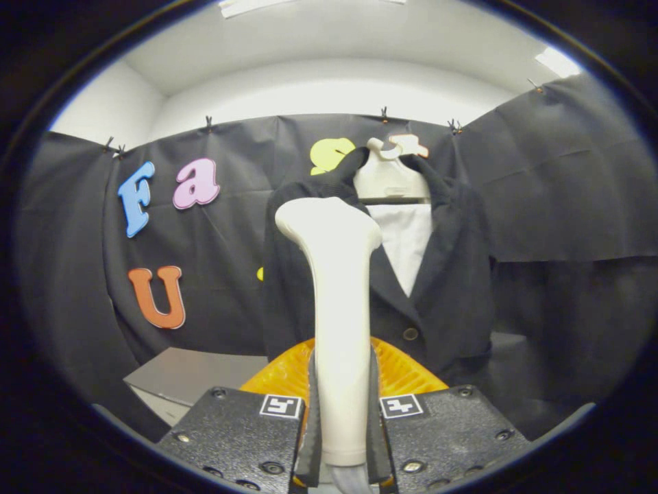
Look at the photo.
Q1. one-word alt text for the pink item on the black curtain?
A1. Letter

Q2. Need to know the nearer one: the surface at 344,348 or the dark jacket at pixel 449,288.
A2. The surface at 344,348

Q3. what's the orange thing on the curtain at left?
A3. a letter U

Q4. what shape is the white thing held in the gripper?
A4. It's a long, smooth handle that flares into a wider head at the top.

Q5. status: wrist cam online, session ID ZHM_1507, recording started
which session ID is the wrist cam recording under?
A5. ZHM_1507

